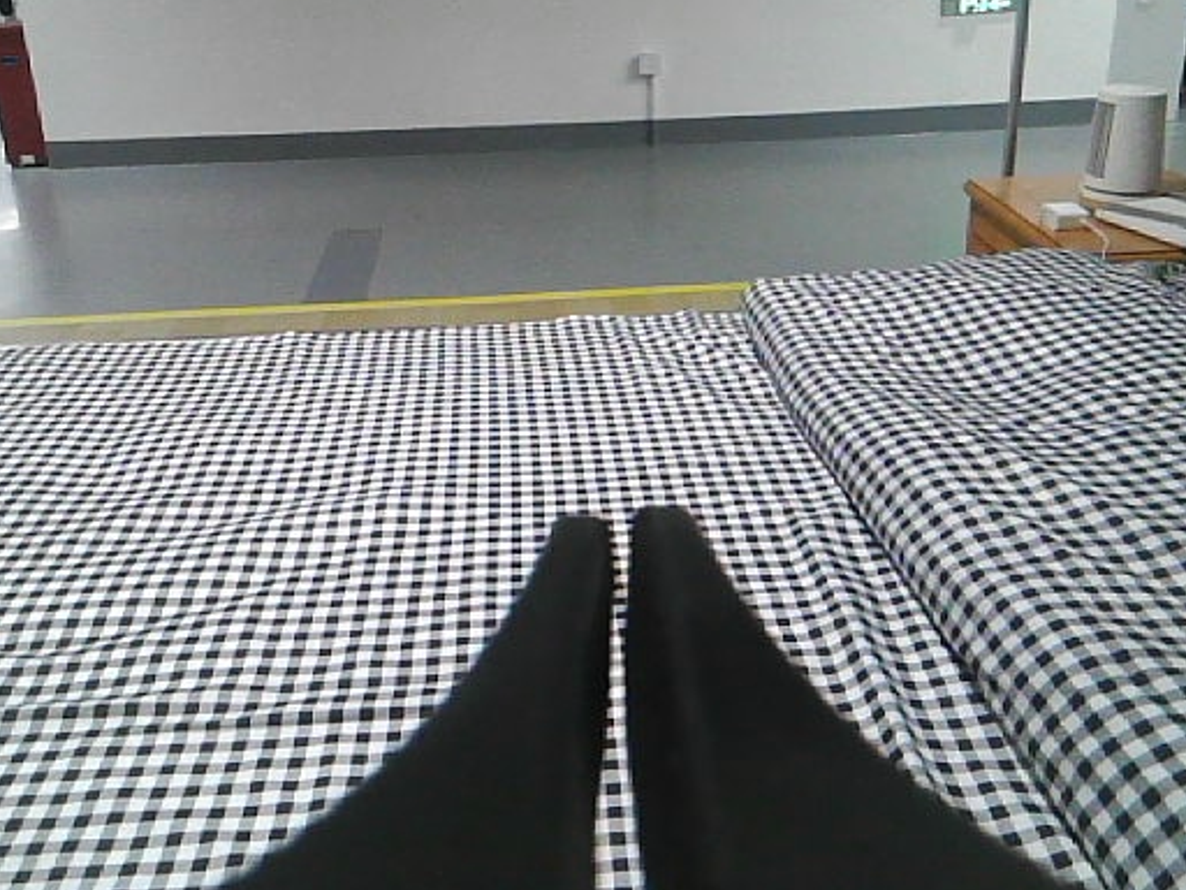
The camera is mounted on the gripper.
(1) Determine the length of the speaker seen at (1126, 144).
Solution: It comes to about 0.6 ft.
